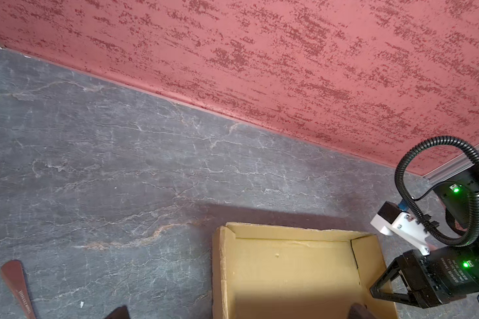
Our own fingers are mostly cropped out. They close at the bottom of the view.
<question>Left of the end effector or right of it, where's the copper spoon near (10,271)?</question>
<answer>Left</answer>
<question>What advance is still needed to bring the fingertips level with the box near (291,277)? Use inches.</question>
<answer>7.9 in</answer>
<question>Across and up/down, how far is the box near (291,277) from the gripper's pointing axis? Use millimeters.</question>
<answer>Right by 88 mm, down by 193 mm</answer>
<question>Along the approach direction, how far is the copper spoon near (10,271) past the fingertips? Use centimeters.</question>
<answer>11.9 cm</answer>
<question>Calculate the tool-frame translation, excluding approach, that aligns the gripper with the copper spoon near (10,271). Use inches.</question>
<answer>Left by 10.0 in, down by 3.8 in</answer>
